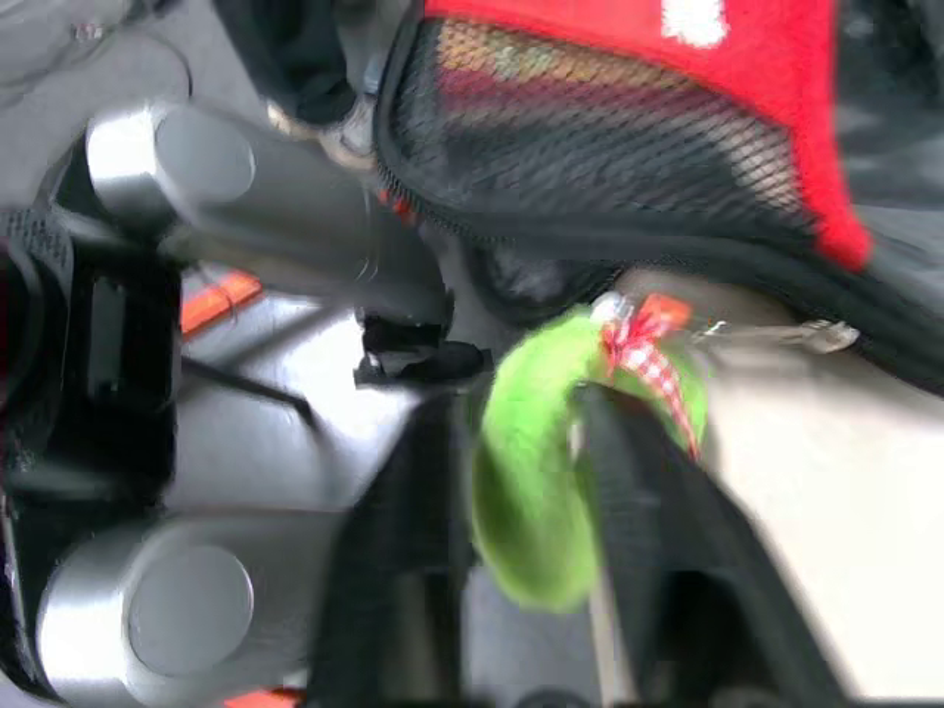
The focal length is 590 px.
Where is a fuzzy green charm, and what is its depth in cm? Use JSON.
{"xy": [528, 500], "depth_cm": 9.8}
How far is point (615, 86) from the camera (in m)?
0.171
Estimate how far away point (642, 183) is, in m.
0.160
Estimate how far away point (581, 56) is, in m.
0.176
